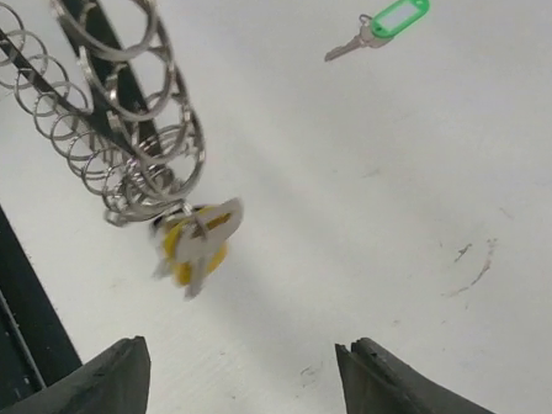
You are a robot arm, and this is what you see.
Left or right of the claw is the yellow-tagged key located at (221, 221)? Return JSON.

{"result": "left"}

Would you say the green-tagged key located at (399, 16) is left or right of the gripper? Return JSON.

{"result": "right"}

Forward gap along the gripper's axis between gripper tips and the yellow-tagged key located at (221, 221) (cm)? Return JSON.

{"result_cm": 17.7}

